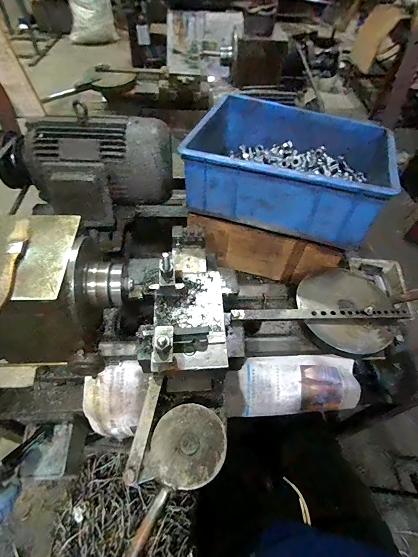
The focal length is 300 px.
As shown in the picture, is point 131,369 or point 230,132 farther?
point 230,132

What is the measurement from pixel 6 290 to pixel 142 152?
0.404 meters

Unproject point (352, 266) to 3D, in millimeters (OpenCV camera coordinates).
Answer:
(376, -32, 793)

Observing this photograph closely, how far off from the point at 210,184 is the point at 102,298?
31.0 centimetres

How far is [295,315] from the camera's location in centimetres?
54.5

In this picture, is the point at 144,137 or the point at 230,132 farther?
the point at 230,132

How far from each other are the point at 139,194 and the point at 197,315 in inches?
13.96

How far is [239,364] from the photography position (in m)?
0.529

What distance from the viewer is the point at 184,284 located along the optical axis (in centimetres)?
52.3

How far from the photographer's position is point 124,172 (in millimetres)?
660

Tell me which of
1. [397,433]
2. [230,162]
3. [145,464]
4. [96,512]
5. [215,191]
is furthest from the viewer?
[397,433]

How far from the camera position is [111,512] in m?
0.989

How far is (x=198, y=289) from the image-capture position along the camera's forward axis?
521 millimetres

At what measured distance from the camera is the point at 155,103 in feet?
4.142

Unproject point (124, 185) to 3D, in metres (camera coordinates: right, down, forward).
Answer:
(-0.187, -0.205, 0.678)

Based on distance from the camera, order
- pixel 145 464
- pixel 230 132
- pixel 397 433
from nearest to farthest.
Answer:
pixel 145 464 → pixel 230 132 → pixel 397 433

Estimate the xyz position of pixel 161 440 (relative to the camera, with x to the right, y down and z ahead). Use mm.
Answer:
(-64, 218, 408)

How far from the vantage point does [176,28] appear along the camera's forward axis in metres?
2.291

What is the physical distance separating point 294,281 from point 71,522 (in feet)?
3.590

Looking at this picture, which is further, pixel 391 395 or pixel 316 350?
pixel 391 395

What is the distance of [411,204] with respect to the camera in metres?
2.023

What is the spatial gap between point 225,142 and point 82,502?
1.254m

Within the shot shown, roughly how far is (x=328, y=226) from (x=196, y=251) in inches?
10.51
